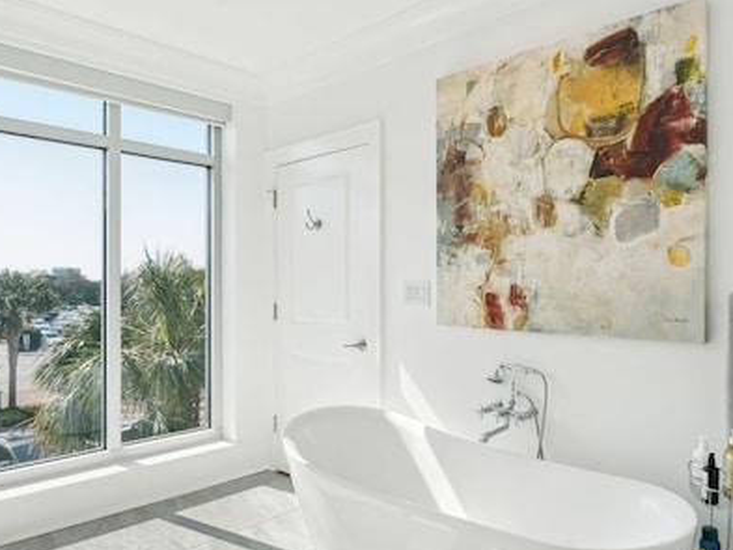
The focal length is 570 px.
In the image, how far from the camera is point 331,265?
3.41m

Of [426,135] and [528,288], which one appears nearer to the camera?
[528,288]

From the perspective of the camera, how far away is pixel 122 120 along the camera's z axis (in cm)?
349

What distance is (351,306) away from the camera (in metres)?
3.28

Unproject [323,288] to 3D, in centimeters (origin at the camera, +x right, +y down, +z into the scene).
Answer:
(-24, 8, 346)

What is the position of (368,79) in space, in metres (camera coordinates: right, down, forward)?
(0.02, -1.07, 3.16)

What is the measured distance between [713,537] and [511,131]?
5.52 feet

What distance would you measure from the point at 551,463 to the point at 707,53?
1566mm

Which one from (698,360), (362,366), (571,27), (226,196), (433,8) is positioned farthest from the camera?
(226,196)

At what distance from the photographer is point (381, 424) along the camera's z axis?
2.72 meters

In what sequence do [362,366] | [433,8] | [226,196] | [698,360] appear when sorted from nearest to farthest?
[698,360]
[433,8]
[362,366]
[226,196]

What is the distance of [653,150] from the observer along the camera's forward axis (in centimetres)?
195

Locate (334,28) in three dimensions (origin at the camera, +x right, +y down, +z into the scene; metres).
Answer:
(-0.15, -1.26, 2.98)

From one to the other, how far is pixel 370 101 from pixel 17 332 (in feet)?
7.27

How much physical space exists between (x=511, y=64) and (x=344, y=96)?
1171mm

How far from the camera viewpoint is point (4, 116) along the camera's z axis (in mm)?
3099

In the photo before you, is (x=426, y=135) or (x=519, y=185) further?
(x=426, y=135)

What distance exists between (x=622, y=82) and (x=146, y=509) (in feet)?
10.5

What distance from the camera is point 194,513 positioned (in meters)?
3.16

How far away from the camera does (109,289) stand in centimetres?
342

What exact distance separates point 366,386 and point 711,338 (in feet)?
5.97

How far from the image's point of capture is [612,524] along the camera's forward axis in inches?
73.8

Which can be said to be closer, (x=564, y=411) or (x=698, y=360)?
(x=698, y=360)
